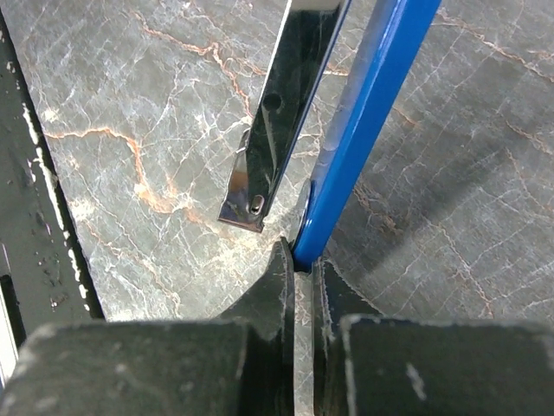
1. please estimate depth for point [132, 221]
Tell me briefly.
Maybe 19.6 cm.
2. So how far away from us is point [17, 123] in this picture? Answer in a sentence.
Point [17, 123] sits about 23.4 cm away.
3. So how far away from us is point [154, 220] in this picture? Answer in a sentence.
It's roughly 19.2 cm from the lens.
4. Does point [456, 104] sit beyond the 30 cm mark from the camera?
Nope
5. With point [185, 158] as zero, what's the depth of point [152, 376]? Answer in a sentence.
Depth difference is -16.1 cm.
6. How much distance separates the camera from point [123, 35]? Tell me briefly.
About 22.2 cm.
